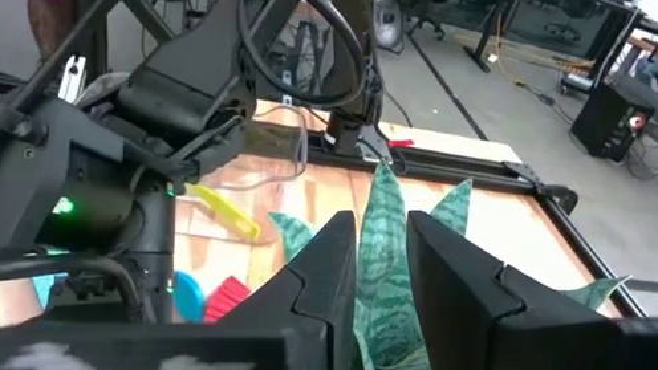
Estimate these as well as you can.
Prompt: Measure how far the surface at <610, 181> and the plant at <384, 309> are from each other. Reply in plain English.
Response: From the surface at <610, 181> to the plant at <384, 309> it is 3.33 metres.

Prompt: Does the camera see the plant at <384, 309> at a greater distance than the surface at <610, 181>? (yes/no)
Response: no

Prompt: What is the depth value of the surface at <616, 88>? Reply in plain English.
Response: Relative to the camera, the surface at <616, 88> sits at a depth of 3.19 metres.

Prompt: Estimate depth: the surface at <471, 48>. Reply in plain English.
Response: The surface at <471, 48> sits 4.86 metres from the camera.

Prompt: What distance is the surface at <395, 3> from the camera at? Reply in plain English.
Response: The surface at <395, 3> lies at roughly 4.14 metres from the camera.

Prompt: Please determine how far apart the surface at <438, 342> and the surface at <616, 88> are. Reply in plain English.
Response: The distance of the surface at <438, 342> from the surface at <616, 88> is about 3.90 metres.

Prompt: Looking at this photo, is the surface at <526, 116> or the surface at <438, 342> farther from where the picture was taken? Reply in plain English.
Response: Of the surface at <526, 116> and the surface at <438, 342>, the one farther from the camera is the surface at <526, 116>.

